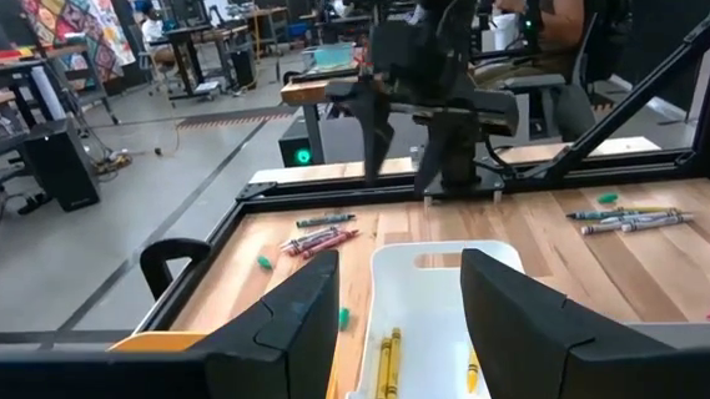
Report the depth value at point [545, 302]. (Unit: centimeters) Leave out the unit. 7.3
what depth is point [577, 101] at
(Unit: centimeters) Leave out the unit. 159.4
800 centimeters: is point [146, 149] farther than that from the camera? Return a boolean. false
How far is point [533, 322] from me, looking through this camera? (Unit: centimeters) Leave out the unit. 6.8
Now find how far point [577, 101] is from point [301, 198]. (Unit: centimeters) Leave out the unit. 139.3
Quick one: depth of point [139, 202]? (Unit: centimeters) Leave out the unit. 298.1
